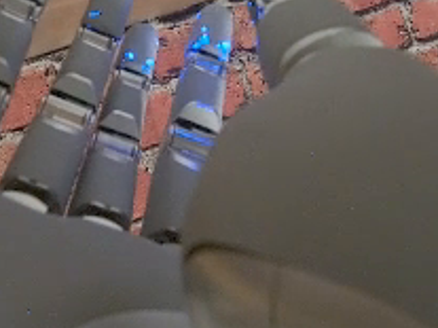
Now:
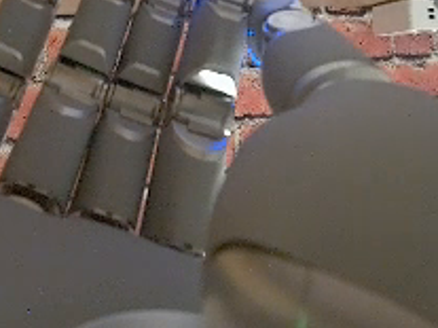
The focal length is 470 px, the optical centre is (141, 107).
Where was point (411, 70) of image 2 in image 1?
out of view
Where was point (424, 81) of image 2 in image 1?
out of view
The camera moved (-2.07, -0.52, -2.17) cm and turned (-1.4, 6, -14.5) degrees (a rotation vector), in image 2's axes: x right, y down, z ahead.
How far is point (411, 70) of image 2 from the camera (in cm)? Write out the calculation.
In image 1: out of view, so can't triangulate
Estimated depth ≈ 78.6 cm
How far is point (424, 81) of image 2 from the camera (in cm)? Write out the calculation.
In image 1: out of view, so can't triangulate
Estimated depth ≈ 79.8 cm
